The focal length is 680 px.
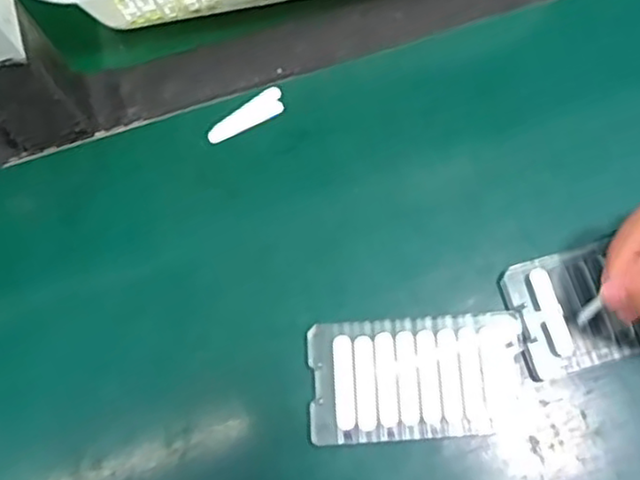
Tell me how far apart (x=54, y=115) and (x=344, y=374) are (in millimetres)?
229

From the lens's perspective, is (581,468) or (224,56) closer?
(581,468)

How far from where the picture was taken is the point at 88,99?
17.97 inches

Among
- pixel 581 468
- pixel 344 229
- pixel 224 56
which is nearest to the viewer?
pixel 581 468

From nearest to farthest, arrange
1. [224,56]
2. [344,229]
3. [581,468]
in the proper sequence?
[581,468]
[344,229]
[224,56]

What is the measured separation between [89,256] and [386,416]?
208 millimetres

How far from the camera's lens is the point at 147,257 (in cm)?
43.2

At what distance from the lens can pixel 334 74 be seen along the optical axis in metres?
0.451

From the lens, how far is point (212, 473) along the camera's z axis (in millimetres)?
390

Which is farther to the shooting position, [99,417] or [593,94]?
[593,94]

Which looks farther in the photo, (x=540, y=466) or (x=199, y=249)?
(x=199, y=249)

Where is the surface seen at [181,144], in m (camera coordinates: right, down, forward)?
(-0.088, -0.061, 0.447)

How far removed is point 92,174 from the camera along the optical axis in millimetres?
450

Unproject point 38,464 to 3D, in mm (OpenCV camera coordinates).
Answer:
(-159, 127, 400)

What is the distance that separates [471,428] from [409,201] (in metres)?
0.141

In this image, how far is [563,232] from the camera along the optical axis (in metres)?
0.430

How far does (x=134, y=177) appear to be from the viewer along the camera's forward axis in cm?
44.5

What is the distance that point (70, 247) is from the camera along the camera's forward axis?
1.441 feet

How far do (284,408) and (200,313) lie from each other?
0.077m

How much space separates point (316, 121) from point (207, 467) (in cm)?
21.8

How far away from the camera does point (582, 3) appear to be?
1.474 ft

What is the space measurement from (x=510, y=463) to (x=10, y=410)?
0.288 m

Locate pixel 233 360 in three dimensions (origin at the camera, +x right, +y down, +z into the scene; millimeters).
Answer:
(-51, 71, 409)
